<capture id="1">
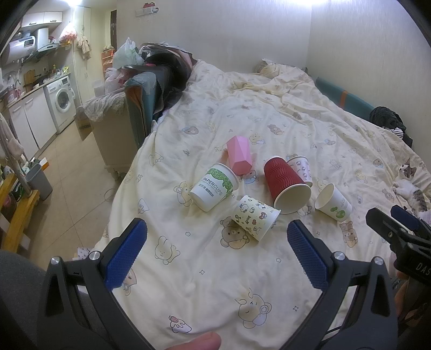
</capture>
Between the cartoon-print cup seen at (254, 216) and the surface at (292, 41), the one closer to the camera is the cartoon-print cup seen at (254, 216).
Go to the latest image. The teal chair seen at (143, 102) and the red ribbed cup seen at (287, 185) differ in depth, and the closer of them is the red ribbed cup.
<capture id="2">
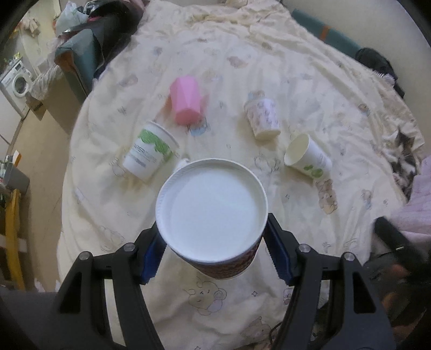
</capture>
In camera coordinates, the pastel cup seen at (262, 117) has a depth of 29.1 cm.
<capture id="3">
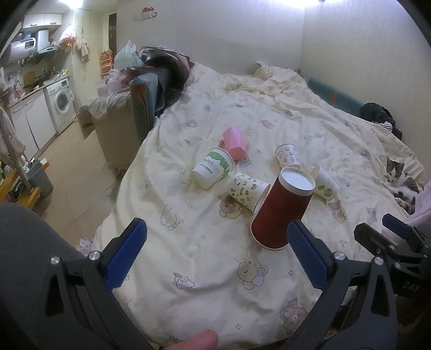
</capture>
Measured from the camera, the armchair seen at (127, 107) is 70.0 cm away.
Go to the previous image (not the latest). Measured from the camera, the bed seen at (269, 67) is 43.8 cm away.
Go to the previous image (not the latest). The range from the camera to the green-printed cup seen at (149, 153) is 23.5 cm.
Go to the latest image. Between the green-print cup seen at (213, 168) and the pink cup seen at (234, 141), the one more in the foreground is the green-print cup.
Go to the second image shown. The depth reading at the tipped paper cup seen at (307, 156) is 25.2 cm.
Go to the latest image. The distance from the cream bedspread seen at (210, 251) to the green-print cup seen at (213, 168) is 17.7 cm.
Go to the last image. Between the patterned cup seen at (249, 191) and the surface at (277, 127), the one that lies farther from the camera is the surface at (277, 127).
